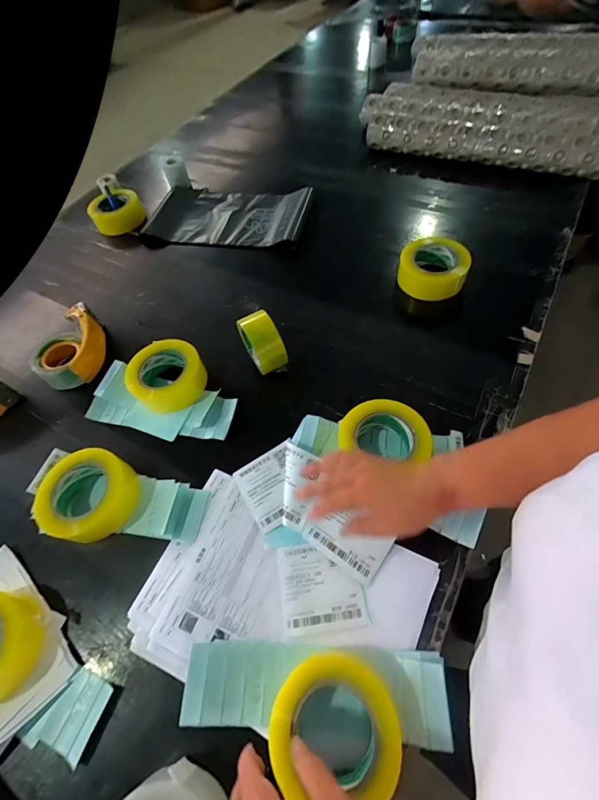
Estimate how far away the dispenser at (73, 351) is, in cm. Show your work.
Edges: (98, 320), (49, 385)
True span ≈ 15.1 cm
Apparent span = sqrt((98 - 49)^2 + (385 - 320)^2) = 81 px
Focal length ≈ 350 px
Depth = focal length * true span / apparent span = 350 * 15.1 / 81 = 65.2 cm
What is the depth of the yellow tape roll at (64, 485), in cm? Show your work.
Edges: (34, 495), (140, 495)
True span ≈ 15.1 cm
Apparent span = 140 - 34 = 106 px
Depth = focal length * true span / apparent span = 350 * 15.1 / 106 = 49.9 cm
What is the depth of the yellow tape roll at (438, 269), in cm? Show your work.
Edges: (397, 269), (470, 269)
True span ≈ 14.4 cm
Apparent span = 470 - 397 = 73 px
Depth = focal length * true span / apparent span = 350 * 14.4 / 73 = 69.0 cm
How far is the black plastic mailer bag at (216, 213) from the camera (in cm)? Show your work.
Edges: (147, 221), (303, 224)
True span ≈ 37.2 cm
Apparent span = sqrt((303 - 147)^2 + (224 - 221)^2) = 156 px
Depth = focal length * true span / apparent span = 350 * 37.2 / 156 = 83.5 cm
